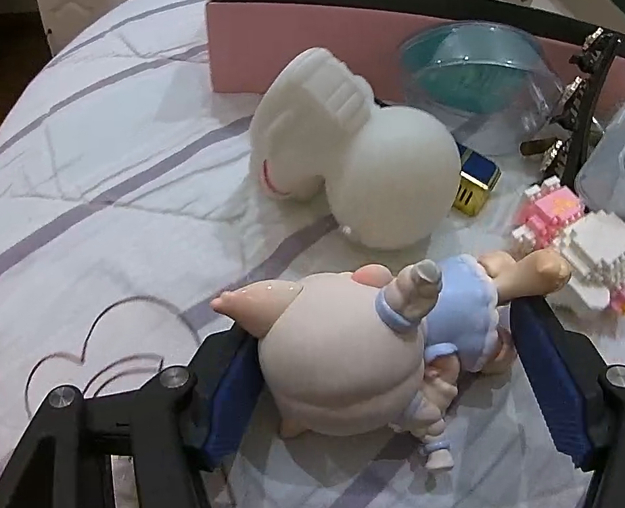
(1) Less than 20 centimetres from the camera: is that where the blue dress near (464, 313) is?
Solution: Yes
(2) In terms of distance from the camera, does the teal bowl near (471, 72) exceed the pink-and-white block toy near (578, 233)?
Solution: Yes
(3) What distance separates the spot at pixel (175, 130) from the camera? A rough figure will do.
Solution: Roughly 16 centimetres
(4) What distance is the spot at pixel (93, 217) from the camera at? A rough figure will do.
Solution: Roughly 14 centimetres
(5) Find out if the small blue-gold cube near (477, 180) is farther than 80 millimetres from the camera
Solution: Yes
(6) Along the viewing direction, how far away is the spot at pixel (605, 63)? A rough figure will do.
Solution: Roughly 14 centimetres
